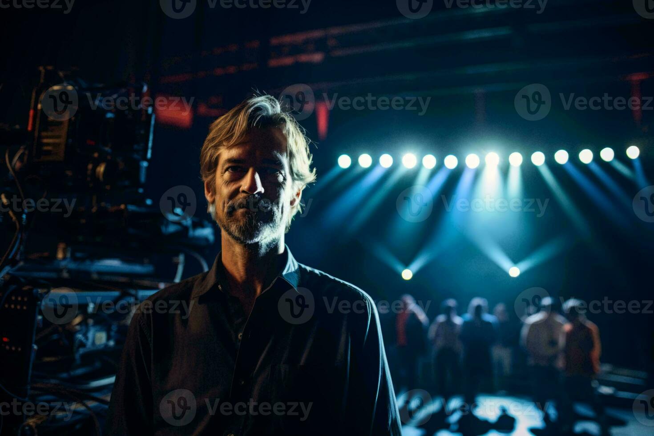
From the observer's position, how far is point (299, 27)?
4.54 metres

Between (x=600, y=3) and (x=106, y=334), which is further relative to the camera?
(x=600, y=3)

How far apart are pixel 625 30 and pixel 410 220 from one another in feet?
20.9

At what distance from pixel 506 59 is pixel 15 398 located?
551 centimetres

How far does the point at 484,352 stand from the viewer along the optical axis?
517 cm

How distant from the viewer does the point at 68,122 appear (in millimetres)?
1797

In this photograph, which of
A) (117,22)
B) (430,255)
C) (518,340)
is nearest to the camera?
(117,22)

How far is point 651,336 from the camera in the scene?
25.5 ft

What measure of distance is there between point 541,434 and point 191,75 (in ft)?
20.9

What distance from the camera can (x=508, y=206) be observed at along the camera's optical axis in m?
8.79

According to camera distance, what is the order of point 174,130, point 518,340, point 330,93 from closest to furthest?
point 174,130, point 330,93, point 518,340

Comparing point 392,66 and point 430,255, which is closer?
point 392,66

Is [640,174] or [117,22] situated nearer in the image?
[117,22]

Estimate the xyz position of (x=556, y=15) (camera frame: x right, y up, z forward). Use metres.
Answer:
(2.60, 2.30, 3.97)

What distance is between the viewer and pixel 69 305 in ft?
6.34

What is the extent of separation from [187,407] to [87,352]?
144 cm

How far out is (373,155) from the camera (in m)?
7.36

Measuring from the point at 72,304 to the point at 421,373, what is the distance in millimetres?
7081

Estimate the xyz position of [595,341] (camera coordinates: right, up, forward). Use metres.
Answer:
(3.47, -1.60, 4.52)

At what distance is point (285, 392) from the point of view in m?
1.16

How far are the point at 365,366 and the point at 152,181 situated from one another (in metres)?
3.33

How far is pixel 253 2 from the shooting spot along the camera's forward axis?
4188 mm

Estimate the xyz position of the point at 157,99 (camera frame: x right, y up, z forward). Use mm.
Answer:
(-1753, 1220, 3615)
